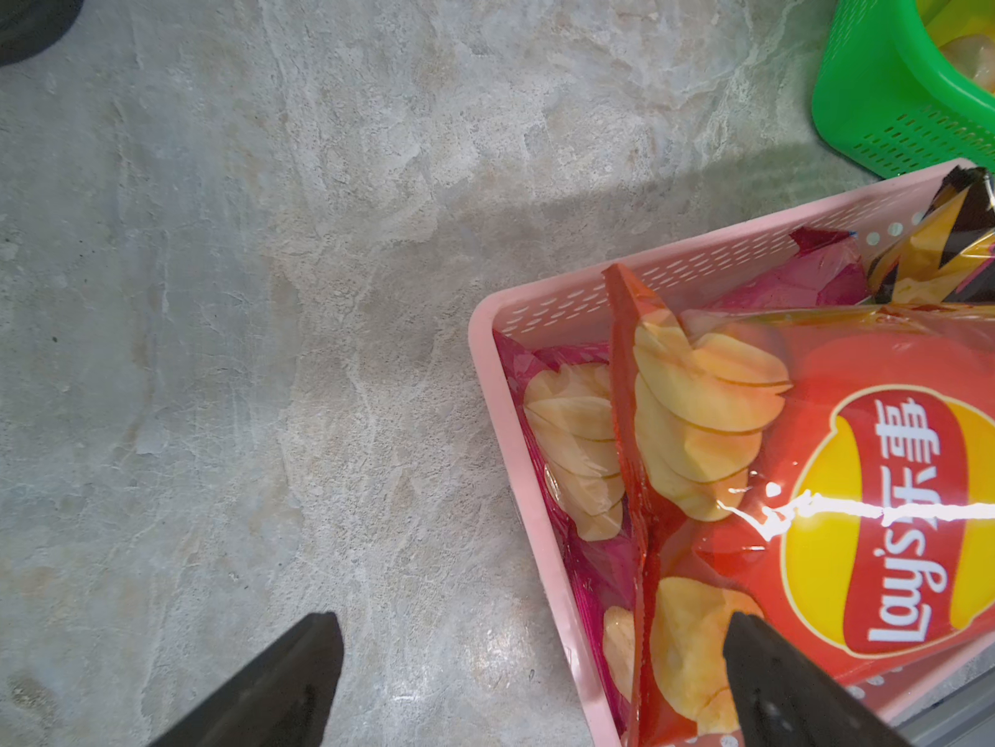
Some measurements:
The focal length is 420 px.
Q1. To point the jaws dead-on at the orange-red bag at pixel 890,485, how much should they move horizontally and vertically in the gripper frame, in centimetres?
A1. 10.5 centimetres to the right, 0.9 centimetres up.

Q2. Estimate how much forward motion is left before the fingertips come level with the orange-red bag at pixel 890,485. Answer in centimetres.
A2. 3.6 centimetres.

